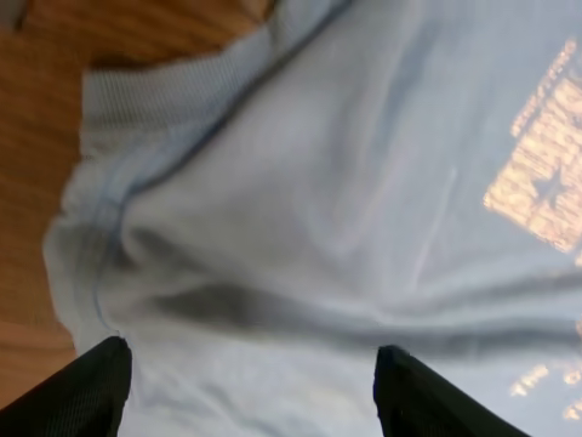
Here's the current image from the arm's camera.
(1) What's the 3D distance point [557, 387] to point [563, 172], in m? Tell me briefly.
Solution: The distance from point [557, 387] to point [563, 172] is 0.120 m.
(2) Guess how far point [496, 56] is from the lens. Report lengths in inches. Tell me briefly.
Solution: The distance between the lens and point [496, 56] is 5.7 in.
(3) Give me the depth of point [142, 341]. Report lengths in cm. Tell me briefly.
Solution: The z-distance from the camera to point [142, 341] is 16.9 cm.
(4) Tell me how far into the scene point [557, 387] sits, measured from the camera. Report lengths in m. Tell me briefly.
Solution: The range from the camera to point [557, 387] is 0.215 m.
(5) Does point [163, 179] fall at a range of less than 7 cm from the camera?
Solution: no
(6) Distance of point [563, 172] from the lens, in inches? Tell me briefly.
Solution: The camera is separated from point [563, 172] by 6.5 in.
